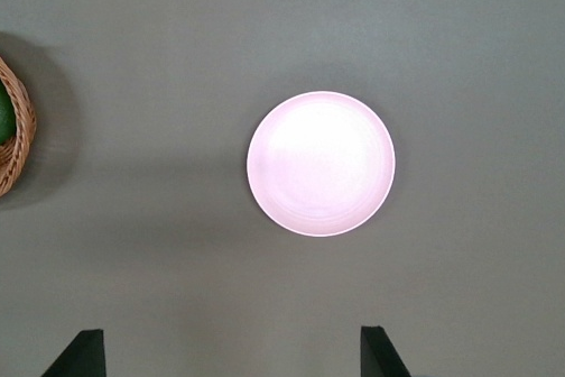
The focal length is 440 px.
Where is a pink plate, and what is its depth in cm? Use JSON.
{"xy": [320, 158], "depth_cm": 59.9}
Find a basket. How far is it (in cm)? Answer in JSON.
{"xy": [3, 161], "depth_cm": 60.9}
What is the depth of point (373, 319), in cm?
64.9
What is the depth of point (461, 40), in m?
0.566
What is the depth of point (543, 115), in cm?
58.0
